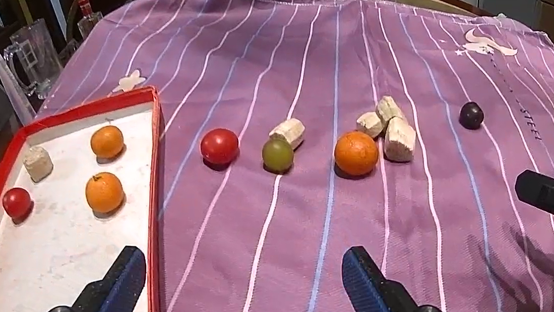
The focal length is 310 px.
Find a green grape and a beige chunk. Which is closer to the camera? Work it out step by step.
Green grape: pixel (278, 154), depth ≈ 24.4 cm
Beige chunk: pixel (38, 163), depth ≈ 28.0 cm
Comparison: 24.4 < 28.0
Closer to the camera: green grape
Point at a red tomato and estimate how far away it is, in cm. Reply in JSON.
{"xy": [16, 201], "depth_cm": 24.3}
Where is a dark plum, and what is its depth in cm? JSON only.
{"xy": [471, 116], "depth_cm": 25.2}
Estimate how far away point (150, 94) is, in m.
0.332
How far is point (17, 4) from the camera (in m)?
1.070
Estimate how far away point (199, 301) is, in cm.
18.6
